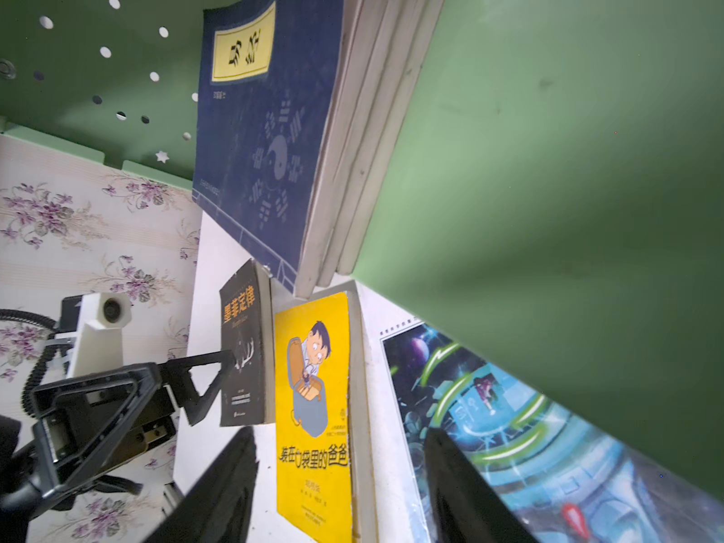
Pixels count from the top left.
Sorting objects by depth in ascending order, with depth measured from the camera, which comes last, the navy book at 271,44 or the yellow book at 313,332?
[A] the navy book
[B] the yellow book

B

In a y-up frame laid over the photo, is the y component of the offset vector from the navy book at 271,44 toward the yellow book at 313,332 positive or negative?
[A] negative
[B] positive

A

